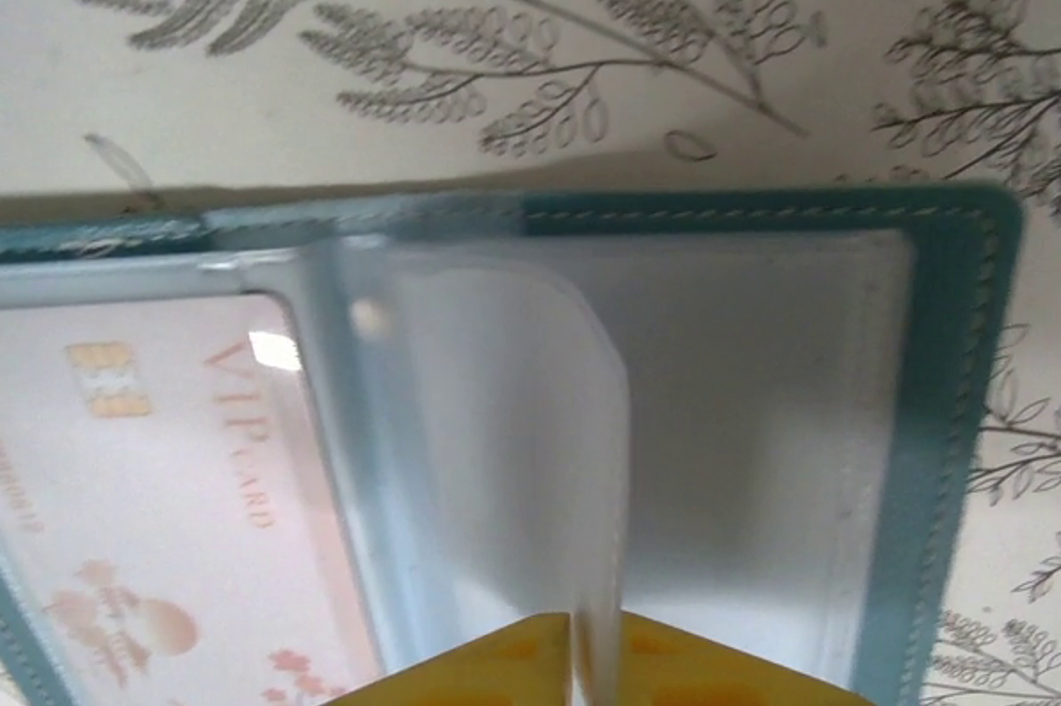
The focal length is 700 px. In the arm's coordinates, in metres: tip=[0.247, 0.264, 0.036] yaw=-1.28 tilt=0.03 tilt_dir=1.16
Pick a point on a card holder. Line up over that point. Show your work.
Card holder: pixel (317, 441)
Spot straight below the gripper: (584, 543)
Gap right in the image ≈ -0.040 m
Gap up in the image ≈ 0.019 m
Image right, in the arm's axes = (cos(yaw), sin(yaw)) = (cos(-1.28), sin(-1.28)) = (0.287, -0.958)
Image up, in the arm's axes = (-sin(yaw), cos(yaw)) = (0.958, 0.287)
Move = gap right × image right + gap up × image up = -0.040 × (0.287, -0.958) + 0.019 × (0.958, 0.287) = (0.007, 0.044) m
Target = tip + move = (0.247, 0.264) + (0.007, 0.044) = (0.254, 0.308) m
Distance to move = √(0.007² + 0.044²) = 0.045 m
Lined up before moving (within 0.02 m)? 0.045 ≥ 0.02, so no
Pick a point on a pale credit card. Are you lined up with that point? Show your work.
Pale credit card: pixel (175, 564)
Spot straight below the gripper: (584, 543)
Gap right in the image ≈ -0.069 m
Gap up in the image ≈ -0.004 m
Image right, in the arm's axes = (cos(yaw), sin(yaw)) = (cos(-1.28), sin(-1.28)) = (0.287, -0.958)
Image up, in the arm's axes = (-sin(yaw), cos(yaw)) = (0.958, 0.287)
Move = gap right × image right + gap up × image up = -0.069 × (0.287, -0.958) + (-0.004) × (0.958, 0.287) = (-0.024, 0.065) m
Target = tip + move = (0.247, 0.264) + (-0.024, 0.065) = (0.223, 0.329) m
Distance to move = √((-0.024)² + 0.065²) = 0.069 m
Lined up (within 0.02 m)? 0.069 ≥ 0.02, so no
